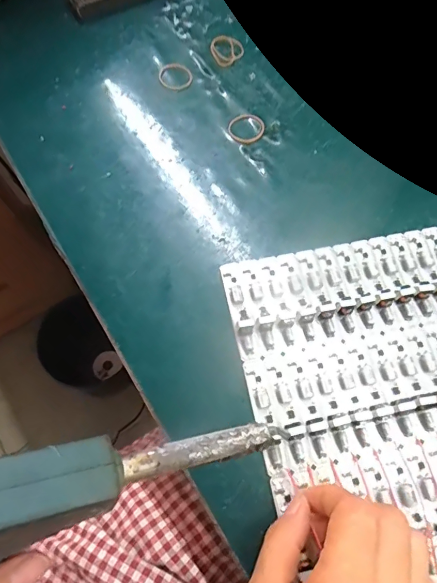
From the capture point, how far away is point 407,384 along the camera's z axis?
282mm

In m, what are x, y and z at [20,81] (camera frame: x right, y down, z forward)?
(-0.193, -0.205, 0.401)

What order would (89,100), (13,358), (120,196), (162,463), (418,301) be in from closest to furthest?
(162,463) → (418,301) → (120,196) → (89,100) → (13,358)

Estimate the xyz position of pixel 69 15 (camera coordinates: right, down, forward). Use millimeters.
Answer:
(-150, -279, 414)

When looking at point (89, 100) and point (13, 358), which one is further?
point (13, 358)

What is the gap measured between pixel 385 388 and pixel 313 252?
4.36 inches

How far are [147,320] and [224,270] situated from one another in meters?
0.069

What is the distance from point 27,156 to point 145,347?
0.200m

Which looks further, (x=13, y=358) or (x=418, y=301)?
(x=13, y=358)

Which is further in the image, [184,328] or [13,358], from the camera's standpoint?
[13,358]

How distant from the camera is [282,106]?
1.221 feet

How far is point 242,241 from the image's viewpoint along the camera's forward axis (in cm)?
32.1

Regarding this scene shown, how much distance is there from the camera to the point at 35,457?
0.158 metres

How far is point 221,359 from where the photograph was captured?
0.287m

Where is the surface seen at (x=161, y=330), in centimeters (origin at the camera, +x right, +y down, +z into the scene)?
(-4.1, 2.7, 29.3)

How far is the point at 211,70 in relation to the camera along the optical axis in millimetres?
385

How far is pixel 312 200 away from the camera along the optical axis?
33.9cm

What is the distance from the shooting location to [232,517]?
254 mm

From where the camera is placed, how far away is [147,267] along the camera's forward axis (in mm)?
314

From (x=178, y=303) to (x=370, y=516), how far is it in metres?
0.176

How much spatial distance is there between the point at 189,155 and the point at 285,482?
262 mm

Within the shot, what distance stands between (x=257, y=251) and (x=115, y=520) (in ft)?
0.793

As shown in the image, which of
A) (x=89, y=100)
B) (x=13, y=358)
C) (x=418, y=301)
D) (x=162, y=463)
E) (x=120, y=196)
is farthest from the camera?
(x=13, y=358)
